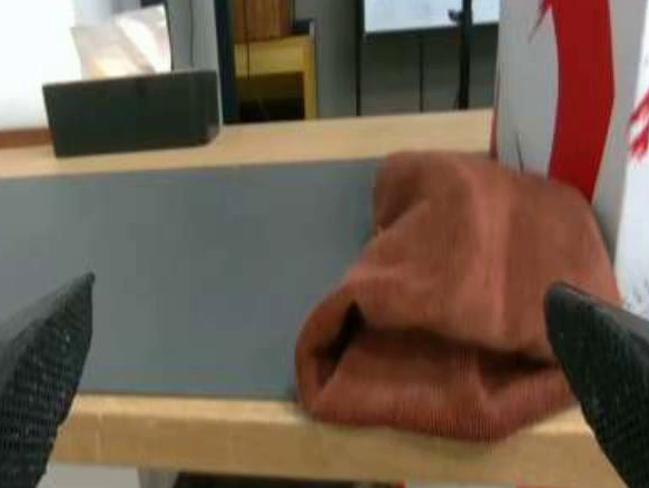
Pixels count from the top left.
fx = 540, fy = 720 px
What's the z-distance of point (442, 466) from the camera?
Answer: 8.4 in.
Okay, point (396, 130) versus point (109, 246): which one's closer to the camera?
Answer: Point (109, 246).
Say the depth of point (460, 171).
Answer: 10.3 in.
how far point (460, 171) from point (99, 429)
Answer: 7.2 in.
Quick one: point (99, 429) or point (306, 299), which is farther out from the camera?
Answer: Point (306, 299).
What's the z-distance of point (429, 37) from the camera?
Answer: 103.2 in.
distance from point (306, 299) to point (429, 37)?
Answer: 97.8 in.
